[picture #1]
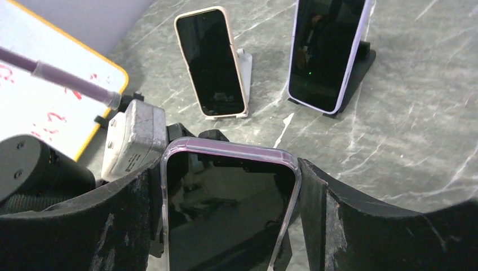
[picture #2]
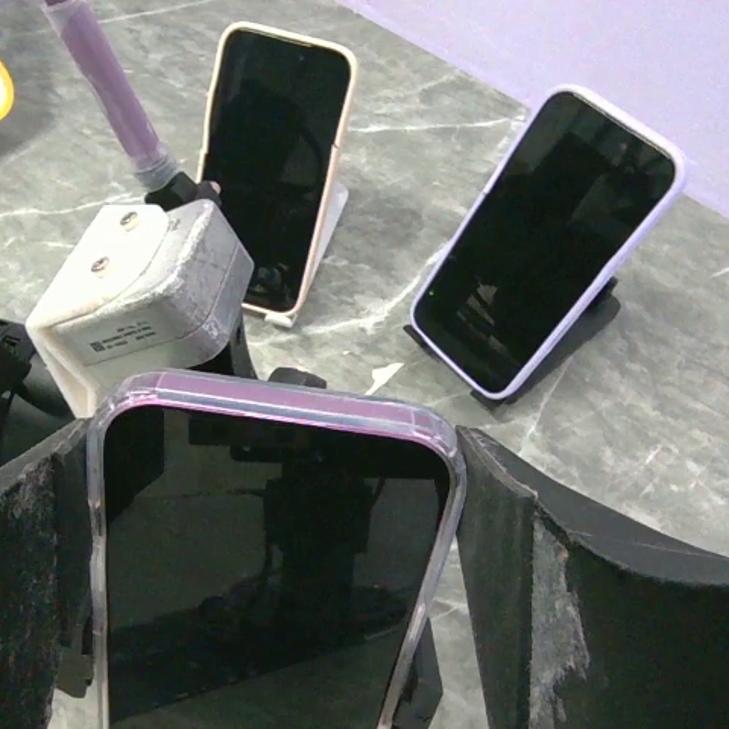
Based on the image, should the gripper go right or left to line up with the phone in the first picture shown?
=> right
